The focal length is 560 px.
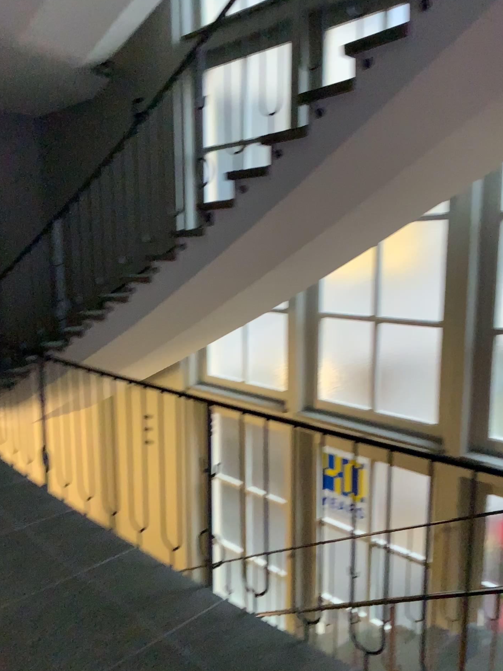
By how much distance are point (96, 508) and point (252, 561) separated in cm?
127

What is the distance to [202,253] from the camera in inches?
143

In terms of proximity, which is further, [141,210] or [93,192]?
[93,192]

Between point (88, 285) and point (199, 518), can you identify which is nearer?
point (199, 518)

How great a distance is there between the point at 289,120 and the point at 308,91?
7.0 inches

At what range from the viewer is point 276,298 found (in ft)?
14.8

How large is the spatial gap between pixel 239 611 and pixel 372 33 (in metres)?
2.64

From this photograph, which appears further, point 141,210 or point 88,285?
point 88,285

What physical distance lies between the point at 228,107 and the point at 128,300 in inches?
64.8

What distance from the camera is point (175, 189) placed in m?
3.65

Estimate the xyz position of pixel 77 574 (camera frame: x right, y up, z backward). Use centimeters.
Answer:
(-86, -117, -279)

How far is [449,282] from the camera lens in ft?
14.4

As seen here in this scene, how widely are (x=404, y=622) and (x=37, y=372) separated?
2.69 metres

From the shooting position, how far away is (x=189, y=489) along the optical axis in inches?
105

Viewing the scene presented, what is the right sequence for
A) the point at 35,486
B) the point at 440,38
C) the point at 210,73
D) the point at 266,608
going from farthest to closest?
1. the point at 35,486
2. the point at 210,73
3. the point at 266,608
4. the point at 440,38

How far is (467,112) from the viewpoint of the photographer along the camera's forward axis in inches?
104

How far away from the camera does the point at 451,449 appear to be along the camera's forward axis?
14.6 ft

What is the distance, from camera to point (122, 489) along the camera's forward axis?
314 centimetres

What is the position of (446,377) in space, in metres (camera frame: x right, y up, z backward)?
(1.55, -0.34, -4.49)

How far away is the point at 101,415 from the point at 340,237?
182 cm

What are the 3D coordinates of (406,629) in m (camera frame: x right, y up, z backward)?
(0.81, -1.54, -2.96)

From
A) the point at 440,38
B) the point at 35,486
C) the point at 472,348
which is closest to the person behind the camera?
the point at 440,38

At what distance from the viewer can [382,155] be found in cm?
286
